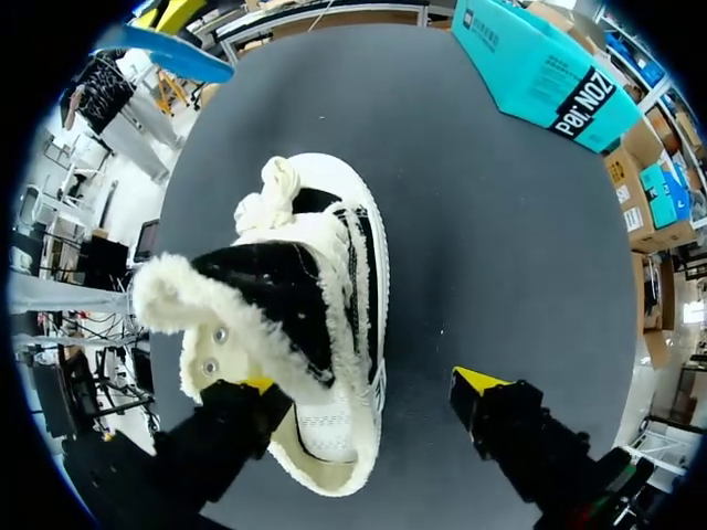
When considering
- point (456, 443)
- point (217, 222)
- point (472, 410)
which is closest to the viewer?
point (472, 410)

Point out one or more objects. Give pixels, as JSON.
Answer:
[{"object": "tongue", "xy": [265, 290]}]

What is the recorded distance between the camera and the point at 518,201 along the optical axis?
191mm

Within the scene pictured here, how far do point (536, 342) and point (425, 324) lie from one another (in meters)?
0.116

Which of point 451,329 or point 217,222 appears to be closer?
point 451,329

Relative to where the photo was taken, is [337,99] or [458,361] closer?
[458,361]

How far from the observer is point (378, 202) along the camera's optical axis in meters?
0.193

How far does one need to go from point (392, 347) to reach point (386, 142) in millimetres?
192

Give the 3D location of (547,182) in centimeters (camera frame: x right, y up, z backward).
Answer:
(21.0, 11.6, -19.3)

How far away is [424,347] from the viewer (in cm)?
17.6

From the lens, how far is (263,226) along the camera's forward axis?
9.8cm

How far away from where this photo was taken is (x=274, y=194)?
0.098 meters

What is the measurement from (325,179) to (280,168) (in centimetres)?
3.6

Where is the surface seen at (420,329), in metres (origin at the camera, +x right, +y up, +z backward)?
(0.041, -0.038, -0.178)

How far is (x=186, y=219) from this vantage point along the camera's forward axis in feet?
0.669

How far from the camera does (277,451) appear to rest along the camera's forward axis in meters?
0.122

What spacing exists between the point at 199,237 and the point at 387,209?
0.651ft

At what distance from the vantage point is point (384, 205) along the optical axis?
19.3cm
